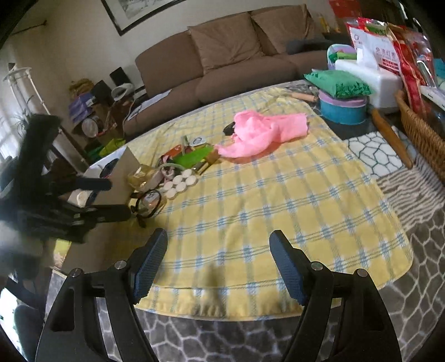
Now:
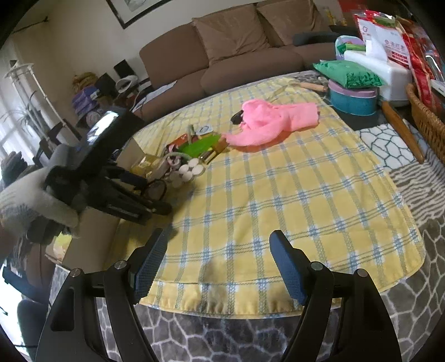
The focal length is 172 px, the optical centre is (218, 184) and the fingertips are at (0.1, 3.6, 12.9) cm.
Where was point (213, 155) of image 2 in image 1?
[205, 166]
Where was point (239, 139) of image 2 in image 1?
[231, 151]
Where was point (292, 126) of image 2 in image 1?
[282, 137]
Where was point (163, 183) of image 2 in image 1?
[158, 193]
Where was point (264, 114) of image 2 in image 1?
[255, 126]
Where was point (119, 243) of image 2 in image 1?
[116, 250]
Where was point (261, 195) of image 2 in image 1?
[251, 205]
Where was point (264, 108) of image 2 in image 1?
[254, 120]
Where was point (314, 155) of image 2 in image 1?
[303, 165]
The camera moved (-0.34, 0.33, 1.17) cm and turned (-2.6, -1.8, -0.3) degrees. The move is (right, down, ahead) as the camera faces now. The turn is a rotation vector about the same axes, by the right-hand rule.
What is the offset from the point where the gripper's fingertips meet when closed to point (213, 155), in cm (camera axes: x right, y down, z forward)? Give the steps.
Match in image 1: (205, 166)
Lens distortion: small
Without the rotation = (205, 166) rotated by (2.6, 1.8, 0.3) degrees = (210, 158)
Shift in x = 210 − 213 = -3 px, too small to triangulate
Depth ≈ 27.9 cm
Right of the camera ≈ -0.8 cm
Down from the camera ≈ -4.9 cm
Offset = (right, down, depth) − fingertips = (-0.8, -4.9, 27.9) − (0.1, 3.6, 12.9) = (-0.9, -8.5, 15.0) cm
Between the fingers? no
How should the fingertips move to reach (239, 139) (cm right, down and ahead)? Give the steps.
Match in image 1: (231, 151)
Lens distortion: small
Without the rotation = (231, 151) rotated by (2.6, 1.8, 0.3) degrees = (237, 143)
Shift in y = 143 − 139 = 4 px, too small to triangulate
Depth ≈ 25.3 cm
Right of the camera ≈ 3.2 cm
Down from the camera ≈ -6.9 cm
Offset = (right, down, depth) − fingertips = (3.2, -6.9, 25.3) − (0.1, 3.6, 12.9) = (3.1, -10.5, 12.4) cm
Between the fingers? no
